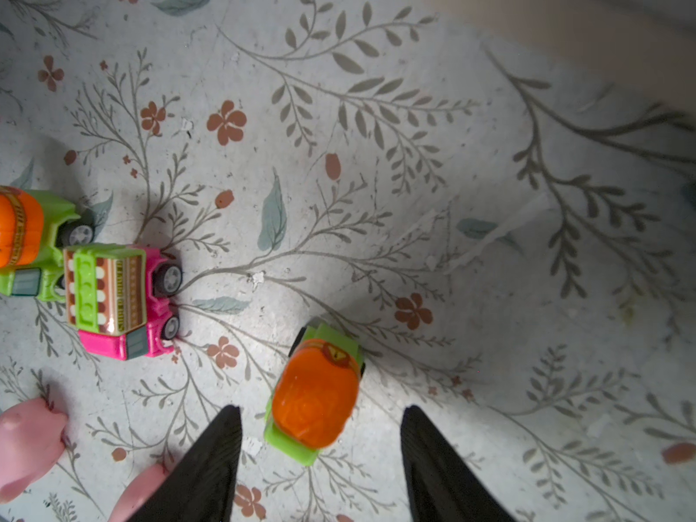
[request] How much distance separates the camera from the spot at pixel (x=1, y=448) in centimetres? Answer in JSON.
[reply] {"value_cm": 13.2}
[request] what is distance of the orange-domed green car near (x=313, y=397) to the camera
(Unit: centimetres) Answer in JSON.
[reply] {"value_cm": 9.2}
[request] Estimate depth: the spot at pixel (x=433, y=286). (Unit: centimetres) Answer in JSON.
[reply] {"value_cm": 11.8}
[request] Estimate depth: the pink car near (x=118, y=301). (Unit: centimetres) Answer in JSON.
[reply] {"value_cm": 10.2}
